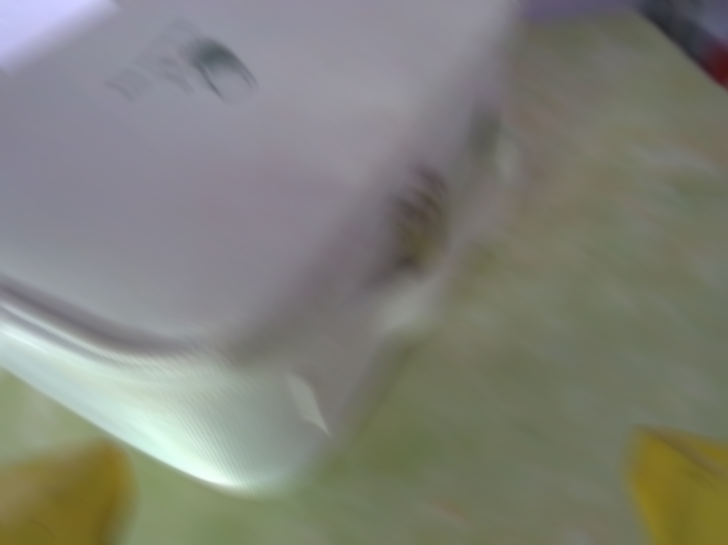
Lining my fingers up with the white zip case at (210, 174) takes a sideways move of 5 centimeters to the left.
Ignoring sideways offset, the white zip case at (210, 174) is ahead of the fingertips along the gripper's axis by 9 centimeters.
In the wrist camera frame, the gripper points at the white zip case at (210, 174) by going up.
